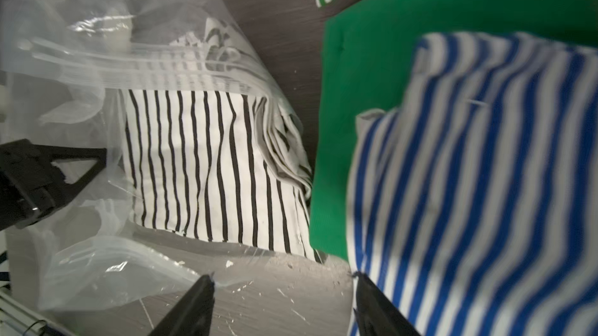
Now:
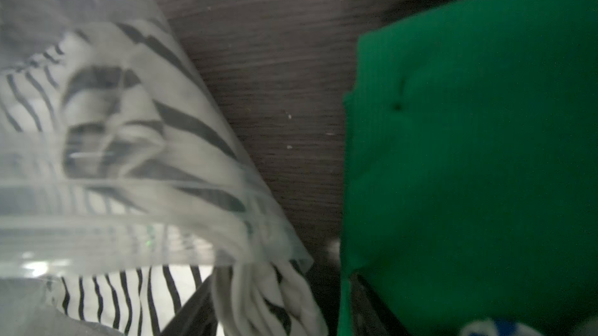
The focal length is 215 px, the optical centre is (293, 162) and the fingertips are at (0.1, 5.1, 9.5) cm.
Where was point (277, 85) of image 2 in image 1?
[287, 54]
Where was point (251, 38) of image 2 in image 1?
[275, 31]
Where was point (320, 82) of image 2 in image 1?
[309, 51]
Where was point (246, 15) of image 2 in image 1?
[273, 20]
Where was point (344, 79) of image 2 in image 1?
[320, 46]
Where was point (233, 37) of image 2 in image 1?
[266, 32]
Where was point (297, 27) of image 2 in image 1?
[299, 24]
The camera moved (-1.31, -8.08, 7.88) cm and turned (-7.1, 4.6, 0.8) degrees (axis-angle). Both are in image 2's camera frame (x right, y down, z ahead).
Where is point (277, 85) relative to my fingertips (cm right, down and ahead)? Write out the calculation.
Same point in image 1: (287, 54)
Lens distortion: small, but non-square pixels can throw off triangulation
Depth ≈ 10.5 cm
Right of the camera ≈ -0.8 cm
Down from the camera ≈ -3.5 cm
From the fingertips = (right, down, depth) - fingertips = (-0.8, -3.5, 10.5) - (0.1, 5.1, 9.5) = (-0.9, -8.6, 1.0) cm
Between the fingers? no
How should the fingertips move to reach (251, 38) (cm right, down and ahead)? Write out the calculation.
Same point in image 1: (275, 31)
Lens distortion: small, but non-square pixels can throw off triangulation
Depth ≈ 10.4 cm
Right of the camera ≈ -2.0 cm
Down from the camera ≈ -5.6 cm
From the fingertips = (right, down, depth) - fingertips = (-2.0, -5.6, 10.4) - (0.1, 5.1, 9.5) = (-2.1, -10.7, 0.9) cm
Between the fingers? no
